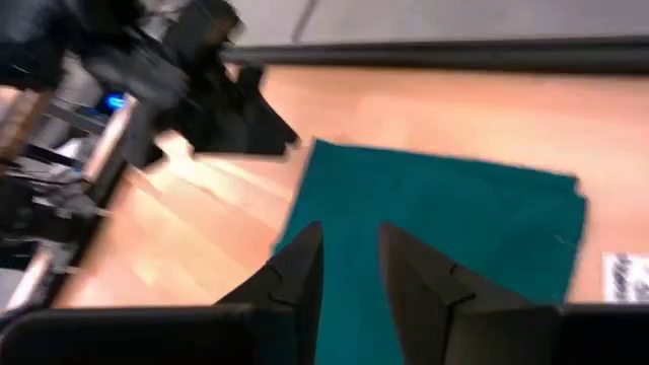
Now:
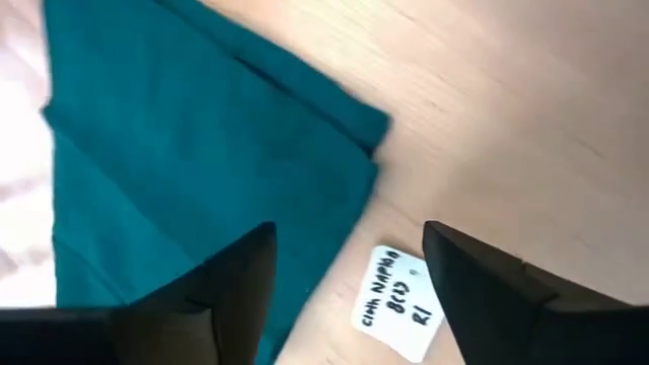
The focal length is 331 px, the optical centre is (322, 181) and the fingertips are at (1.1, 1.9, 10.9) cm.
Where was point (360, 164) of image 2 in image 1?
[569, 200]
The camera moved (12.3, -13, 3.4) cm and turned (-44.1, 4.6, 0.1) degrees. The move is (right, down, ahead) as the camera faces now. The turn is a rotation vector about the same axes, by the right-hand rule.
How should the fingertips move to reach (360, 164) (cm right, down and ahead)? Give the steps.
Same point in image 1: (569, 200)
Lens distortion: small
Corrected for the turn = (569, 200) rotated by (44.1, -4.6, -0.1) degrees = (596, -96)
Disparity in y = -96 - 164 = -260 px
Pixels from centre = -96 - 181 = -277 px
Depth = (focal length * move down - pixels from centre * move ahead) / disparity = (331 * (-13) - (-277) * 3.4) / (-260) = (-4303 - (-941.8)) / (-260) = -3361.2 / (-260) = 12.9 cm
Right of the camera = (x - centre x) * depth / focal length = (360 - 322) * 12.9 / 331 = 1.5 cm
Down from the camera = (y - centre y) * depth / focal length = (164 - 181) * 12.9 / 331 = -0.7 cm
Offset = (right, down, depth) - fingertips = (1.5, -0.7, 12.9) - (1.1, 1.9, 10.9) = (0.4, -2.6, 2.0) cm
Between the fingers? no
